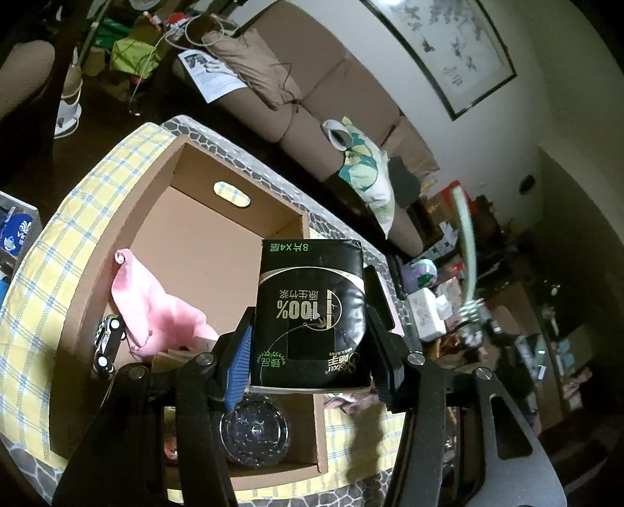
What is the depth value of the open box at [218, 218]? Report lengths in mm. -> 358 millimetres.
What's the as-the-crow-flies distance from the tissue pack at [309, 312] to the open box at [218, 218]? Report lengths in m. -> 0.303 metres.
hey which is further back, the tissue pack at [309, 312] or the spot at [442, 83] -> The spot at [442, 83].
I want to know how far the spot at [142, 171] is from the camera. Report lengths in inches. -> 11.3 inches.
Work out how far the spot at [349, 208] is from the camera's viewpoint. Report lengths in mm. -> 1212 millimetres.
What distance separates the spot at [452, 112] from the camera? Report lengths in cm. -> 154.4 centimetres.
